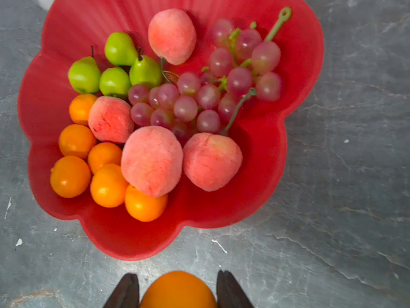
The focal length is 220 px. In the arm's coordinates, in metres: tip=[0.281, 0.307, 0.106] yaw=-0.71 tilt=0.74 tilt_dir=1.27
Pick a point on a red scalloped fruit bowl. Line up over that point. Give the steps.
Red scalloped fruit bowl: pixel (299, 55)
Going straight down, the gripper lands at: (174, 282)
Error right in the image ≈ 0.069 m
Error up in the image ≈ 0.120 m
Image right, in the arm's axes = (cos(yaw), sin(yaw)) = (cos(-0.71), sin(-0.71)) = (0.758, -0.652)
Image up, in the arm's axes = (-sin(yaw), cos(yaw)) = (0.652, 0.758)
Move = error right * image right + error up * image up = 0.069 * (0.758, -0.652) + 0.120 * (0.652, 0.758) = (0.131, 0.046) m
New position = tip + move = (0.281, 0.307) + (0.131, 0.046) = (0.412, 0.353) m
Distance to move = sqrt(0.131^2 + 0.046^2) = 0.139 m
Lined up to begin with (within 0.02 m)? 0.139 >= 0.02, so no
